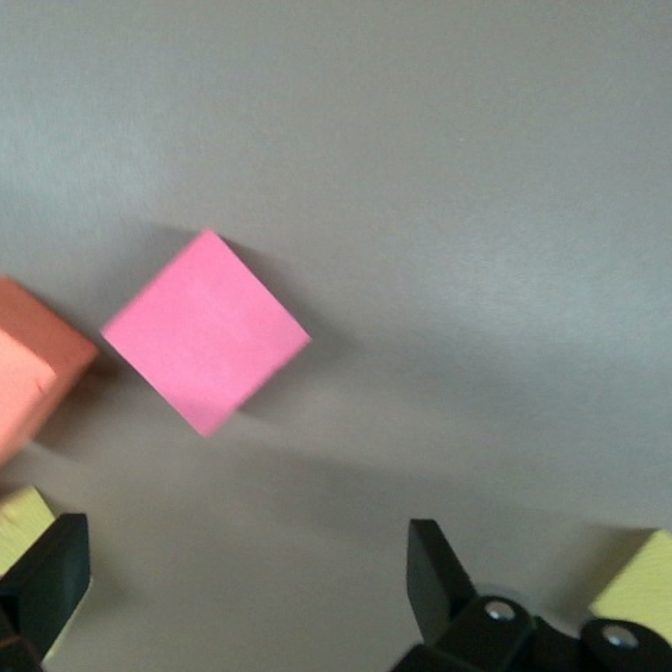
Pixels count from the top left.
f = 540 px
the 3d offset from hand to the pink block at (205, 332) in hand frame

Looks like 2.1 cm to the left, 6.1 cm up and 5.8 cm forward.

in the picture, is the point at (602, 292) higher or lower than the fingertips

The point at (602, 292) is higher in the picture.

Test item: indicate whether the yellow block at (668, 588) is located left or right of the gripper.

For the yellow block at (668, 588), it's right.

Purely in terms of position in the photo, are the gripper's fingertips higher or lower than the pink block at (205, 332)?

In the photo, the gripper's fingertips appear lower than the pink block at (205, 332).

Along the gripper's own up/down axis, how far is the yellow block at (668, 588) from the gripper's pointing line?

7.8 cm down.

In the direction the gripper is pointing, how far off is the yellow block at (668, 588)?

Close to 11.3 cm.

